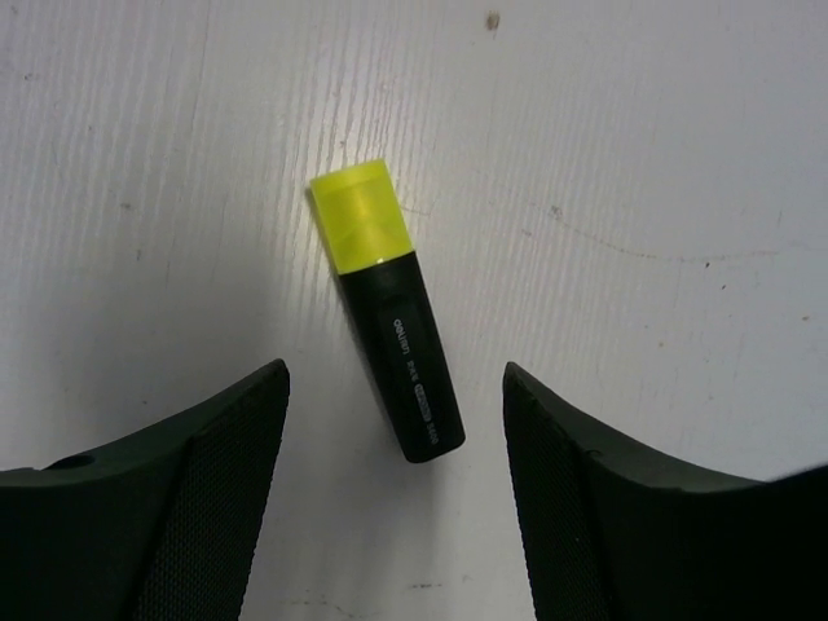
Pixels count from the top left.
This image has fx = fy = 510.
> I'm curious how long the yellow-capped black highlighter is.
roughly 4.0 in
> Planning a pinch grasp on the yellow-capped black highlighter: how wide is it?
roughly 1.0 in
